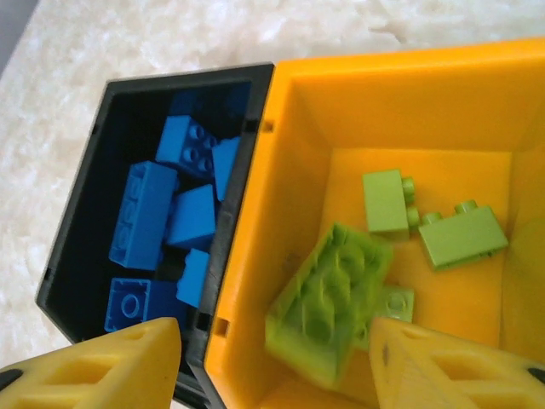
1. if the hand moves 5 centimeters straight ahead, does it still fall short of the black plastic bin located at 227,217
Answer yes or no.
yes
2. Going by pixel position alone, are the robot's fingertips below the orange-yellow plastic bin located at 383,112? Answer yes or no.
yes
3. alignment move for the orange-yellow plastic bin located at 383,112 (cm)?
right 5.7 / up 4.2
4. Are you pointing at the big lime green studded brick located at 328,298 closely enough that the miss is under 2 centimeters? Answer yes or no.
no
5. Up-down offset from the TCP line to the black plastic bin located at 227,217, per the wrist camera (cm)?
up 0.4
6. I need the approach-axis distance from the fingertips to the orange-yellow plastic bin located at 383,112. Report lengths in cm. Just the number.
10.7
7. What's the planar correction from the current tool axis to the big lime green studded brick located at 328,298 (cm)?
right 2.3 / down 2.2
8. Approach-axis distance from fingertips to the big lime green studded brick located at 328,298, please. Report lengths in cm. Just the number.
4.0
